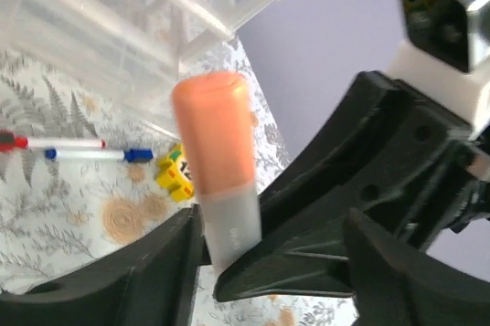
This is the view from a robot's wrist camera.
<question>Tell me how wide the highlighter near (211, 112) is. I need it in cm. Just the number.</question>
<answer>2.2</answer>
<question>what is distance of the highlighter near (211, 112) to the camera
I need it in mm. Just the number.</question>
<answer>122</answer>
